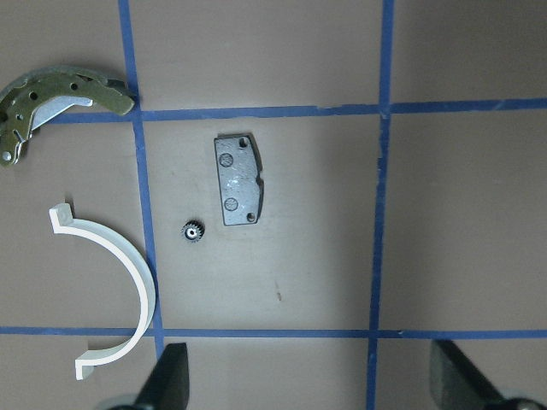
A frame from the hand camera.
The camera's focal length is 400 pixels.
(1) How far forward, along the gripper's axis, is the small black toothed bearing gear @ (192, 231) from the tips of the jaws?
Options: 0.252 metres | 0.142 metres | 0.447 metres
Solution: 0.252 metres
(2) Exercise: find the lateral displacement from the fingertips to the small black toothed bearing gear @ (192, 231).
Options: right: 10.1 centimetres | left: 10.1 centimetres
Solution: left: 10.1 centimetres
